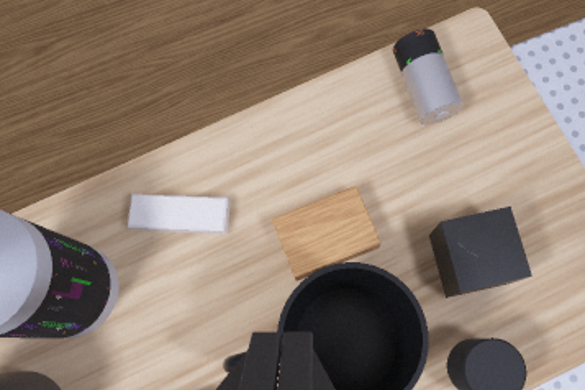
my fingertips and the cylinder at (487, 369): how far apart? about 198mm
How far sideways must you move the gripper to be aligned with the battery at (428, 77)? 90mm right
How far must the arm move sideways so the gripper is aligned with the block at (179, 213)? 85mm left
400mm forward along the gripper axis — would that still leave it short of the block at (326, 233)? no
